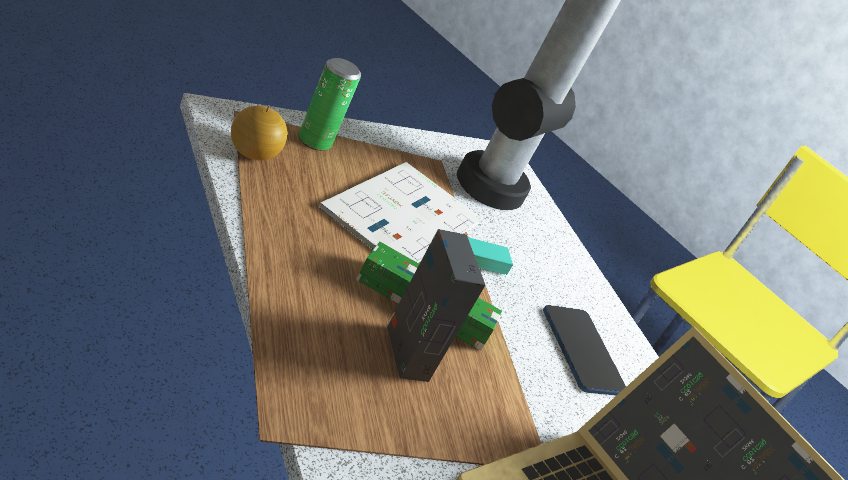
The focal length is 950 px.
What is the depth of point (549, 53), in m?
1.39
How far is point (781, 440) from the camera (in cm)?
105.0
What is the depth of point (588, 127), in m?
3.97
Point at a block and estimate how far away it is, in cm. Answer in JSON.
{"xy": [491, 256], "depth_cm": 135.0}
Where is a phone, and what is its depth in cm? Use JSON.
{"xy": [584, 350], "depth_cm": 129.4}
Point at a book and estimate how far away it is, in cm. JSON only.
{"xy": [399, 211], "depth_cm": 136.9}
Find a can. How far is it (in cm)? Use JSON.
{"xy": [329, 104], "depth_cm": 137.4}
